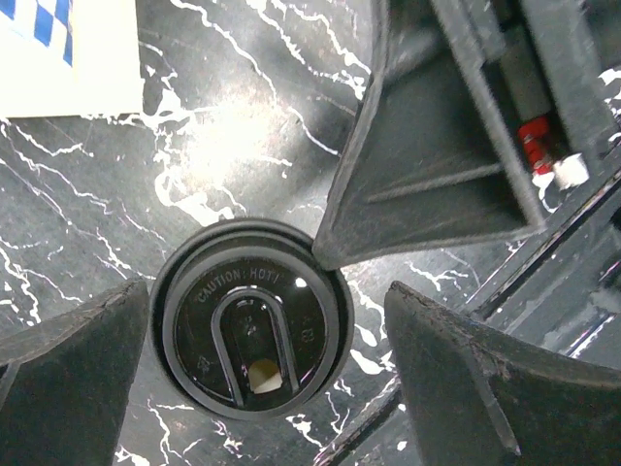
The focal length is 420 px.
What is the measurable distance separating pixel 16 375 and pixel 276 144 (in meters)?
0.23

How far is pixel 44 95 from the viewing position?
24.4cm

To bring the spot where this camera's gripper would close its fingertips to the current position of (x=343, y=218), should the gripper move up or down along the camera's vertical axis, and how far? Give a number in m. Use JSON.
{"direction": "up", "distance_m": 0.024}

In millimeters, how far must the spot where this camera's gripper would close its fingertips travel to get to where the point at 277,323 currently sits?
24

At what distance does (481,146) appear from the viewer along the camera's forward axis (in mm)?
127

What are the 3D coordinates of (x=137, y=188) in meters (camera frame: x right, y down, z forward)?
(-0.115, -0.029, 0.270)

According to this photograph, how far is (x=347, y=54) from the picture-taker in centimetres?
28.2

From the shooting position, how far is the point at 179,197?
27.4cm

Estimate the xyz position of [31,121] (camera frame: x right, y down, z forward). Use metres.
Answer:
(-0.182, -0.073, 0.257)

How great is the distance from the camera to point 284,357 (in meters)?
0.17

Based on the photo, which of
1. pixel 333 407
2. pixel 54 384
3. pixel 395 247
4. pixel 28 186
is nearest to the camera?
pixel 54 384

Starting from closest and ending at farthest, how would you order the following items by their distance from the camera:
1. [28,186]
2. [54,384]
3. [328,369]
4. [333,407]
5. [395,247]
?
[54,384], [395,247], [328,369], [28,186], [333,407]

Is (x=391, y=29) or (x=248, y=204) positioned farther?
(x=248, y=204)

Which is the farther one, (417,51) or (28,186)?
(28,186)

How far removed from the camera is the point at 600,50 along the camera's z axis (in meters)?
0.12

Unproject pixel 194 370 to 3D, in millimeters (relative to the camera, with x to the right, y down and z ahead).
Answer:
(-46, 55, 163)

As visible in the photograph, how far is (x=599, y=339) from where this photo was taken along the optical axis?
0.32m

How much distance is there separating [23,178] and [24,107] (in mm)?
46

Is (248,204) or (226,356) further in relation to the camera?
(248,204)

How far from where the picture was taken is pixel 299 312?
167 millimetres

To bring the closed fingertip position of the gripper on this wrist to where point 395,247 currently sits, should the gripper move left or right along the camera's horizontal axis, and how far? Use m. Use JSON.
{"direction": "right", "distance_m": 0.046}

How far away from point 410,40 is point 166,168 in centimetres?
20.1

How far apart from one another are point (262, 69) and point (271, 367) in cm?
19.4

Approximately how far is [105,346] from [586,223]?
1.081 ft

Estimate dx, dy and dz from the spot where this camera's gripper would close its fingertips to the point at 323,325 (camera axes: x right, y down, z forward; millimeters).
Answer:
(21, 18, 21)

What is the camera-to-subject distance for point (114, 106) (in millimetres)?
261
